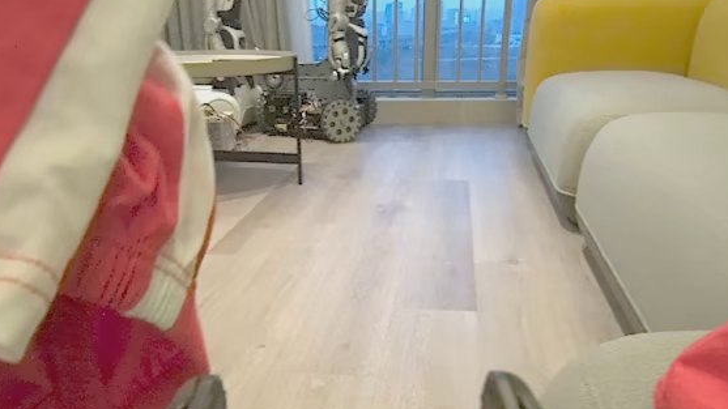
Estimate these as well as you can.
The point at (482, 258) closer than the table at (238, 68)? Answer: yes
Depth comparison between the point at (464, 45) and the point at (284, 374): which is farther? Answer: the point at (464, 45)
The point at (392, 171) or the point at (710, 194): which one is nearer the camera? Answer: the point at (710, 194)
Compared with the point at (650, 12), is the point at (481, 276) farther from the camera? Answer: no
